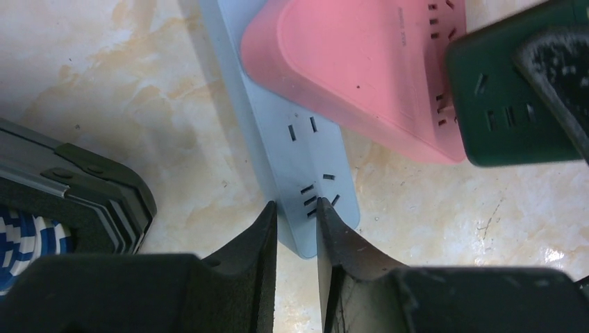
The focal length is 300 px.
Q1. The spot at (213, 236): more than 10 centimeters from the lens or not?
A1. yes

